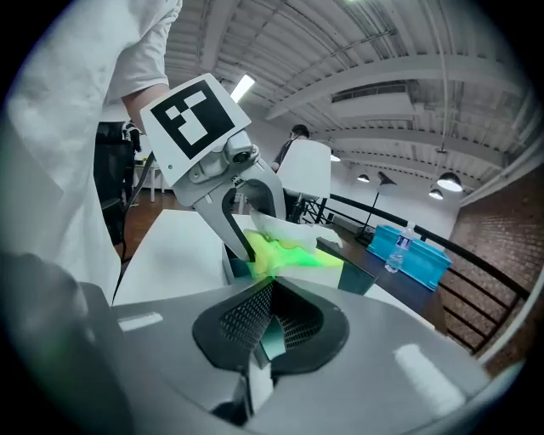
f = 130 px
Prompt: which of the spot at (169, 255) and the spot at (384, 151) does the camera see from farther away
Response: The spot at (384, 151)

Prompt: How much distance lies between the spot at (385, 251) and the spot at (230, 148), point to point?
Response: Approximately 767 mm

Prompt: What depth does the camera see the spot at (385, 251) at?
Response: Approximately 515 mm

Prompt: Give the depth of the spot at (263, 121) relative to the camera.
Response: Approximately 3396 mm

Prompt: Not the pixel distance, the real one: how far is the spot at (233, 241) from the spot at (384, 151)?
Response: Approximately 5088 mm

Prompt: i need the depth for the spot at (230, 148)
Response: Approximately 99 mm

